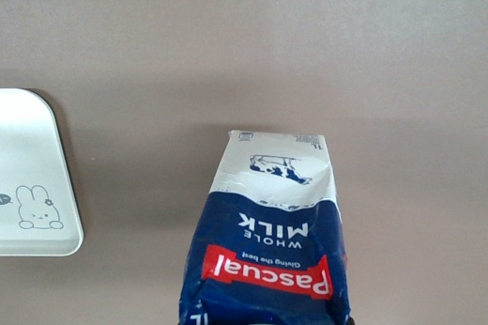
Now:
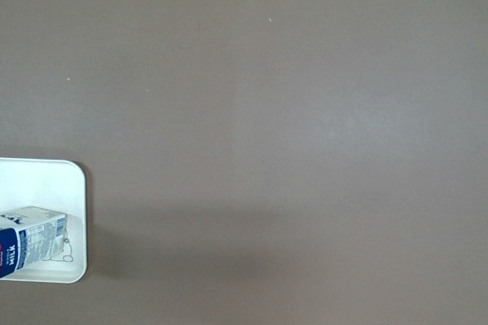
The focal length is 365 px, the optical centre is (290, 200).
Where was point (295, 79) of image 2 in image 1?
out of view
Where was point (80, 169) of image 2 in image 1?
[39, 99]
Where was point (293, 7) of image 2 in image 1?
out of view
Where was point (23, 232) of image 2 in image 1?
out of view
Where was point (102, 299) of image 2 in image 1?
[112, 270]
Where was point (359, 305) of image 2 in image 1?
[445, 264]
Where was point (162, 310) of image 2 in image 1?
hidden
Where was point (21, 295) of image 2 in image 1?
[7, 270]
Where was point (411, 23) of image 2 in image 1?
out of view
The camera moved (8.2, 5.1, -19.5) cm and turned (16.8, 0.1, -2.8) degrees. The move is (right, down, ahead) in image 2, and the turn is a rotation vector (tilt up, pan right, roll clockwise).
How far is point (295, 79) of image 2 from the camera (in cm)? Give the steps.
Match in image 1: out of view, so can't triangulate
Estimated depth ≈ 60.8 cm
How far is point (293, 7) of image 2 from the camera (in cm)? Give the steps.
Match in image 1: out of view, so can't triangulate
Estimated depth ≈ 59.5 cm
